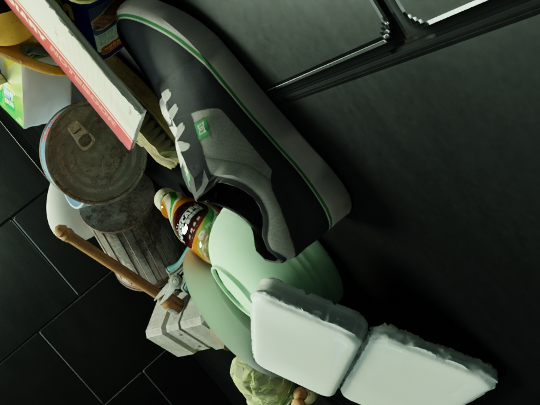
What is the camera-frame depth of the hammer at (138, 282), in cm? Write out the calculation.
Opposite edges: (64, 225), (183, 356)
Physical span across the view ≈ 27.6 cm
Span in the image = √((183 − 64)² + (356 − 225)²) = 177 px
Focal length ≈ 550 px
Distance = focal length × physical span ÷ span in the image = 550 × 27.6 ÷ 177 = 85.8 cm
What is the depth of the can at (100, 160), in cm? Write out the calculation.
Opposite edges: (47, 123), (130, 191)
Physical span across the view ≈ 13.8 cm
Span in the image = √((130 − 47)² + (191 − 123)²) = 107 px
Distance = focal length × physical span ÷ span in the image = 550 × 13.8 ÷ 107 = 70.9 cm
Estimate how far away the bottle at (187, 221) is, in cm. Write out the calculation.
Opposite edges: (159, 189), (210, 263)
Physical span across the view ≈ 11.1 cm
Span in the image = √((210 − 159)² + (263 − 189)²) = 90 px
Distance = focal length × physical span ÷ span in the image = 550 × 11.1 ÷ 90 = 67.8 cm
